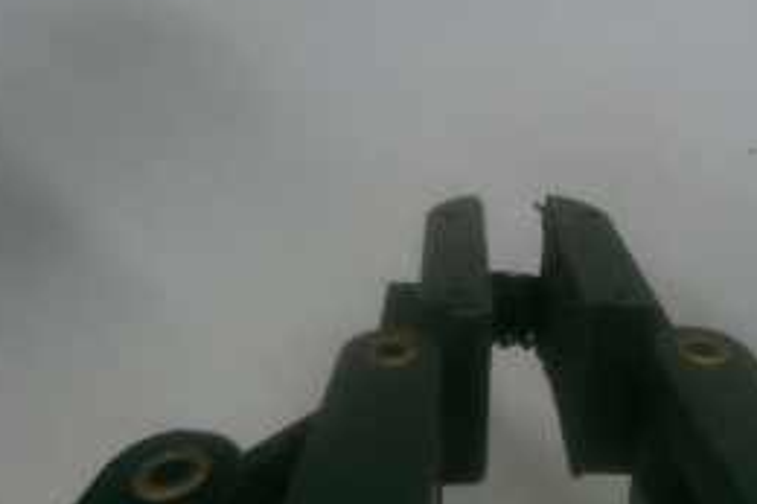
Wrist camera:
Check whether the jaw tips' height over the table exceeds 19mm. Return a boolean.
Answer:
True
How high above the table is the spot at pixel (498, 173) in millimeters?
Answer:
0
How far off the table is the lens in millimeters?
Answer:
136
